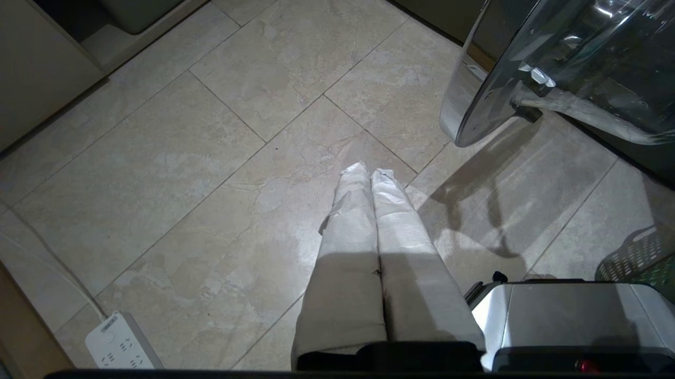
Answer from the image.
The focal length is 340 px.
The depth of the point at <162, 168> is 86.1 cm.
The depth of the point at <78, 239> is 81.5 cm.
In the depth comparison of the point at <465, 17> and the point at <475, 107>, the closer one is the point at <475, 107>.
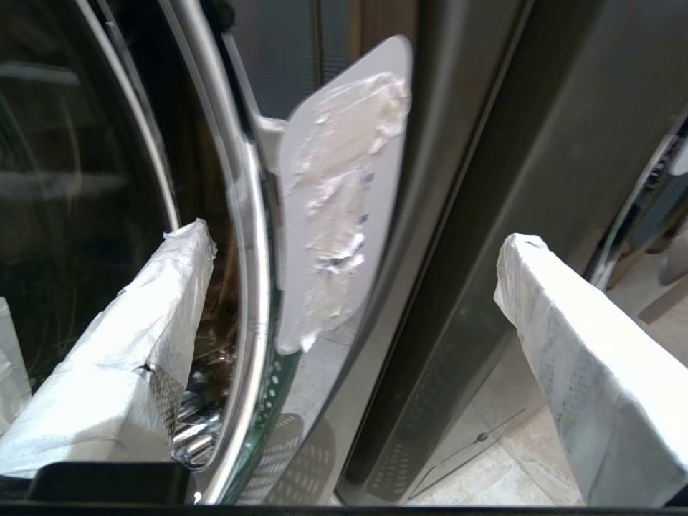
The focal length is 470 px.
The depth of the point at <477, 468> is 70.3 cm.
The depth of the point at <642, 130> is 24.0 cm.
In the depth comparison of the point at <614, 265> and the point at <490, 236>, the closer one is the point at <490, 236>.
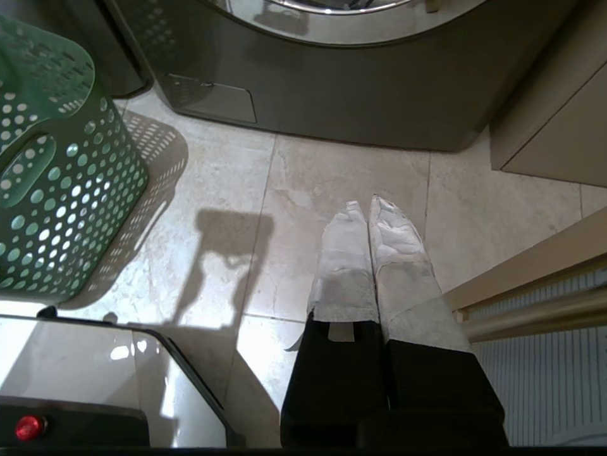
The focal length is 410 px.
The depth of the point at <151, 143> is 87.6 cm.
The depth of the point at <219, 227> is 81.6 cm.
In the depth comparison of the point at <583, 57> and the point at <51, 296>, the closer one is the point at <583, 57>.
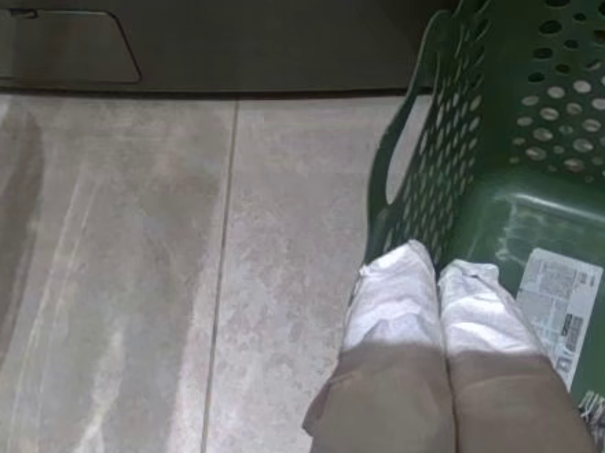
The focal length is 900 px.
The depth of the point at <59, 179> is 90.8 cm.
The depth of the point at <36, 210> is 89.4 cm.
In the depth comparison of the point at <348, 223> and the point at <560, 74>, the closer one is the point at <560, 74>.
